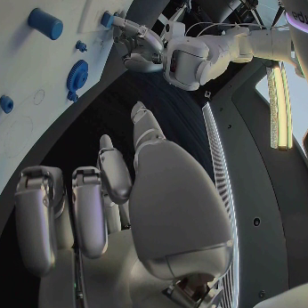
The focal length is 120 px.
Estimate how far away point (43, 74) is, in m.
0.130
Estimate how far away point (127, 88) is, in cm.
103.0
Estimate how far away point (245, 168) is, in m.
1.278
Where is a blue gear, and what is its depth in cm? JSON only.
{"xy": [78, 75], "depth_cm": 20.9}
